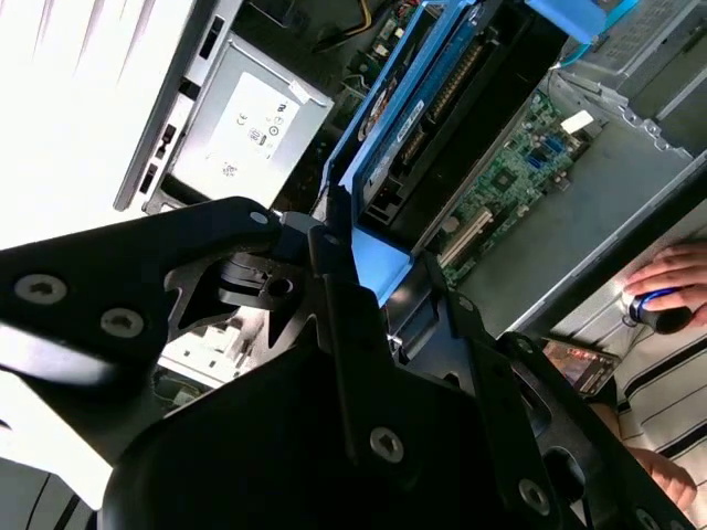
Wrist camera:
Looking at the point at (x=533, y=52) and the point at (x=705, y=152), the camera sits closer to the point at (x=533, y=52).
Measured in 3D, the distance from the point at (x=705, y=152) to the point at (x=485, y=78) is 27.6 cm.
The point at (x=485, y=78) appears at a camera distance of 12.7 cm.
The distance from the camera to the point at (x=192, y=173) comes out to 32.8 cm.
